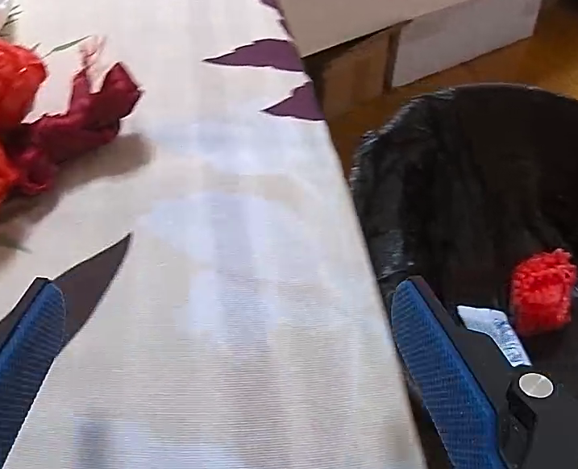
Looking through the camera, the spot at (x=350, y=357) is about 0.150m away.
Looking through the camera, the spot at (x=480, y=354) is about 0.092m away.
Looking through the camera, the spot at (x=125, y=82) is about 0.172m away.
Looking through the camera, the spot at (x=133, y=259) is about 0.161m away.
Looking through the camera, the spot at (x=513, y=220) is about 0.361m away.
Looking through the camera, the spot at (x=88, y=26) is about 0.244m away.
